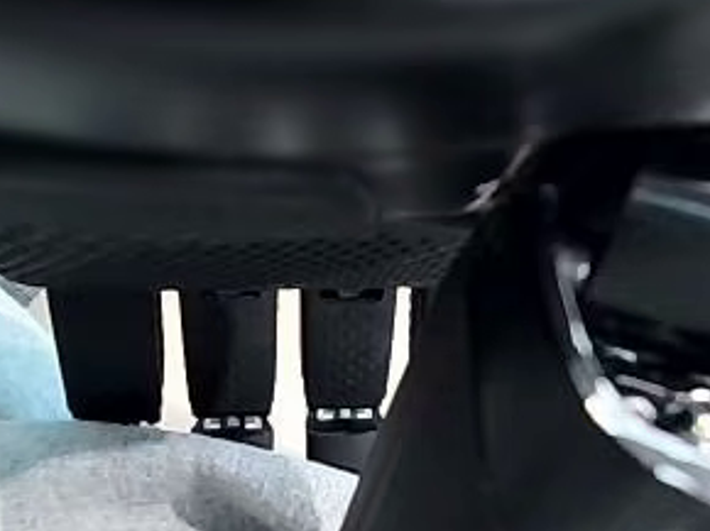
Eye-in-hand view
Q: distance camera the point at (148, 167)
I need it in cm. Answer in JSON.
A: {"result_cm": 6.2}
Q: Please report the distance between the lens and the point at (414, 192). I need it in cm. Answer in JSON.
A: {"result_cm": 6.7}
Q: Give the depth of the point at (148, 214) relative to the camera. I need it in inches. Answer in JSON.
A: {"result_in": 2.7}
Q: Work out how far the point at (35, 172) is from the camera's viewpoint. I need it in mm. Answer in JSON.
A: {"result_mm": 61}
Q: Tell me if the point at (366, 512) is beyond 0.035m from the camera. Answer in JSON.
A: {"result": true}
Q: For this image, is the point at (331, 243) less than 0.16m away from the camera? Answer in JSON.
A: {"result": true}
